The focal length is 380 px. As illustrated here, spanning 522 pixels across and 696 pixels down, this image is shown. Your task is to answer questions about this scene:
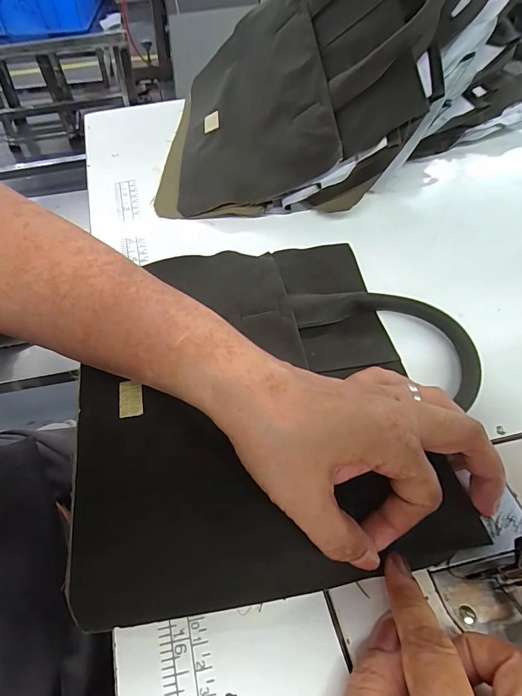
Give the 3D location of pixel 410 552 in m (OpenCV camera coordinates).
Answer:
(0.076, 0.108, 0.200)

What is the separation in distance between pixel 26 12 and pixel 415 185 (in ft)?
4.337

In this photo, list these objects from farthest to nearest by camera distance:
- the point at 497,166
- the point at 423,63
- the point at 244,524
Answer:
the point at 497,166
the point at 423,63
the point at 244,524

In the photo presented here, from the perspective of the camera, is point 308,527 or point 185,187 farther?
point 185,187

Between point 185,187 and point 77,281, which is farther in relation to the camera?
point 185,187

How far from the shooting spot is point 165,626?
6.64 inches

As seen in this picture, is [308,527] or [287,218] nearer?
[308,527]

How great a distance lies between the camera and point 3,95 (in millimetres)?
2014

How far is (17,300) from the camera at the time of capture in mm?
197

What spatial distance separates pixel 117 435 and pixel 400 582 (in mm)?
172

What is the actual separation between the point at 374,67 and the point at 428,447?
1.018ft

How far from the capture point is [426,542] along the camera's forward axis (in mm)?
202

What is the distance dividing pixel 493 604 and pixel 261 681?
0.119m

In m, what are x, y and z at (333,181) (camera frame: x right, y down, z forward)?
(0.058, -0.139, 0.348)

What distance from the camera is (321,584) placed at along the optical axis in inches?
7.26

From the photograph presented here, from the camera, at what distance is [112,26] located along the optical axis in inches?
44.35

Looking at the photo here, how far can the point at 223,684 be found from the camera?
0.521 ft

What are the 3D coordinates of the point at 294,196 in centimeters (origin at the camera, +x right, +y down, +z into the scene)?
(2.6, -13.4, 36.1)

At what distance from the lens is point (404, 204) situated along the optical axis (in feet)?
1.284

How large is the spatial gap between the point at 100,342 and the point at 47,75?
99.08 inches

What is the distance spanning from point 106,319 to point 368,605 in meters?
0.194

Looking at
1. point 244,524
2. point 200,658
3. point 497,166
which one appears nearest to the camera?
point 200,658

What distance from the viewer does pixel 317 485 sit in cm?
16.7
